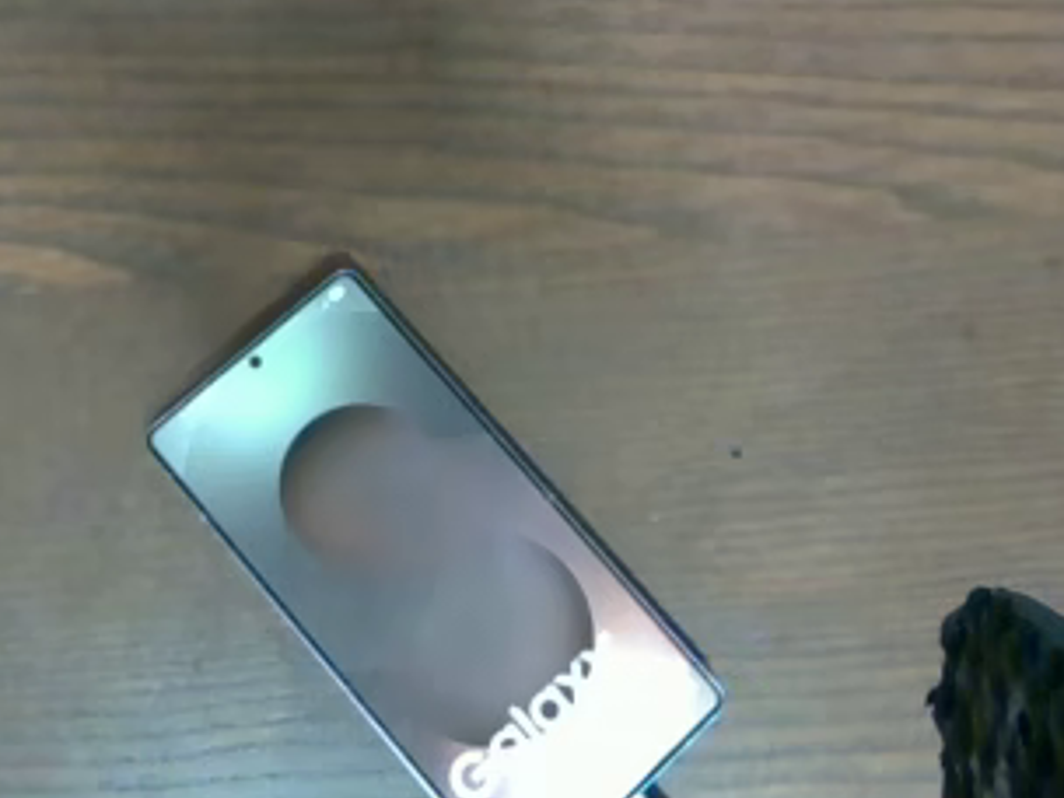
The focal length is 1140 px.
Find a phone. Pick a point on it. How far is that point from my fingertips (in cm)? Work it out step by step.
Where the fingertips would meet: pixel (432, 658), depth ≈ 9.5 cm
Phone: pixel (530, 687), depth ≈ 31.0 cm
Ahead = object depth − fingertip depth = 31.0 − 9.5 = 21.5 cm
Right of the fingertips ≈ 2.5 cm
Down from the fingertips ≈ 8.4 cm
Straight-line distance = √(ahead² + right² + down²) = √(21.5² + 2.5² + 8.4²) = 23.2 cm
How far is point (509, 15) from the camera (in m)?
0.368
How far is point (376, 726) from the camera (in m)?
0.308
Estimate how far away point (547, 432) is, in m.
0.335
